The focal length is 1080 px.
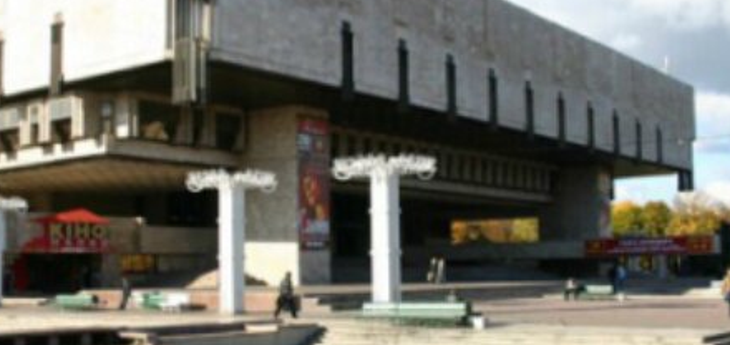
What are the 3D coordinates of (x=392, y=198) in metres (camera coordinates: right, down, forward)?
(0.69, 0.65, 27.33)

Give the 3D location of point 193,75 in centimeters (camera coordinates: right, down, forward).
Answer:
(-588, -332, 3677)

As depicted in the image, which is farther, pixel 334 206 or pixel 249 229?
pixel 334 206

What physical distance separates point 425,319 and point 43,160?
2546 centimetres

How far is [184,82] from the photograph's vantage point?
121 feet

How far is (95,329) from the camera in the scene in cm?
2032

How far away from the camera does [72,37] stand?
136 ft

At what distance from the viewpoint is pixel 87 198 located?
185ft

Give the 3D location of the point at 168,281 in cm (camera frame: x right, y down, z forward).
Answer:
(-835, 461, 4590)

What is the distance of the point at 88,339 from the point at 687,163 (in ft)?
210

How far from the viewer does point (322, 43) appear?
4217cm

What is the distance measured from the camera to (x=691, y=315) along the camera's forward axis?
27.8m

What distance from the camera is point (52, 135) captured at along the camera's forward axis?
43.2 m

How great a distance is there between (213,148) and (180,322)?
21971 millimetres

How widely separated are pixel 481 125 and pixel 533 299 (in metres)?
14.9

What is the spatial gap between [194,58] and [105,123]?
24.9 ft

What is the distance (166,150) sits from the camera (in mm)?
43719

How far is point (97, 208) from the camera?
57204 millimetres

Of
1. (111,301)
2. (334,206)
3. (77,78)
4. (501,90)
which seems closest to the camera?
(111,301)

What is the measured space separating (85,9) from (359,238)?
99.5ft

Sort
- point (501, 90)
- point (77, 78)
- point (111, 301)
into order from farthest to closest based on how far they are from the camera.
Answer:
point (501, 90) > point (77, 78) > point (111, 301)

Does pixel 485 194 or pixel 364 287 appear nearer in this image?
pixel 364 287
